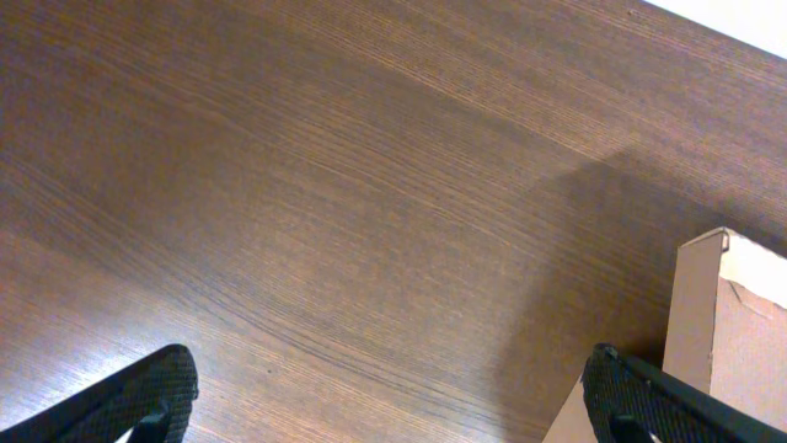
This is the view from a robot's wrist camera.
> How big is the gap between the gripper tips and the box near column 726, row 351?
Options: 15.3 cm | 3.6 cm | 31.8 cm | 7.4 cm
31.8 cm
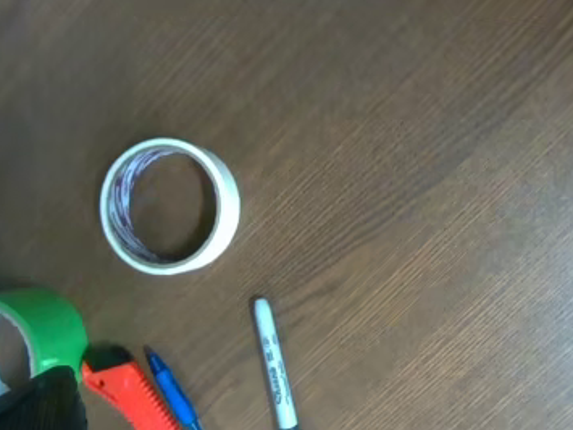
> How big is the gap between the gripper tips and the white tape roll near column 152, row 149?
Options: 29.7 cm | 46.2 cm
29.7 cm
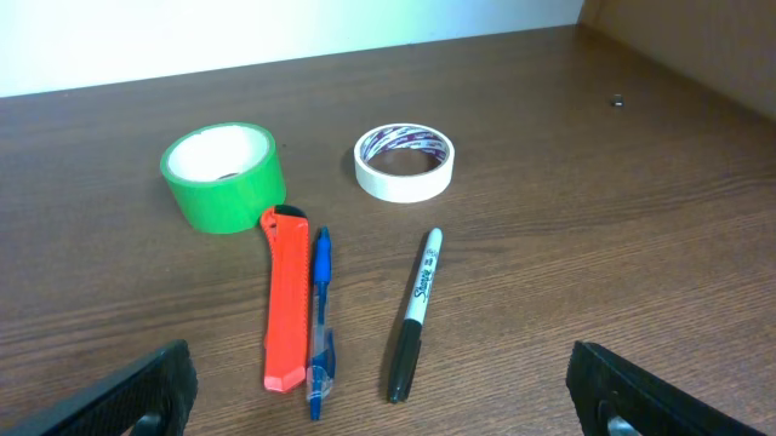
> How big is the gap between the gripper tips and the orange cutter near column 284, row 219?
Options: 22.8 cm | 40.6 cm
22.8 cm
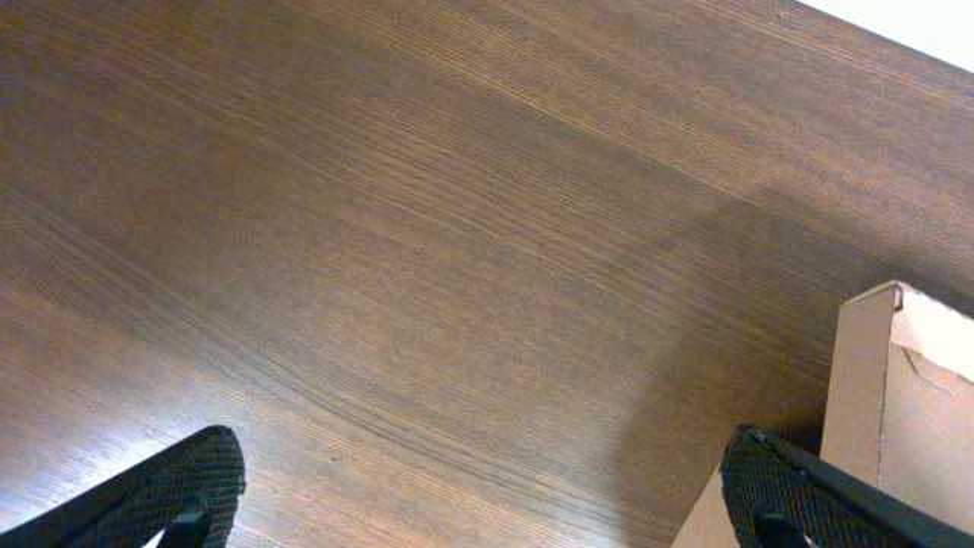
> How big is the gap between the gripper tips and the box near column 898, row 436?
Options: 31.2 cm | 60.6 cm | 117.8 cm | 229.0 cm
31.2 cm
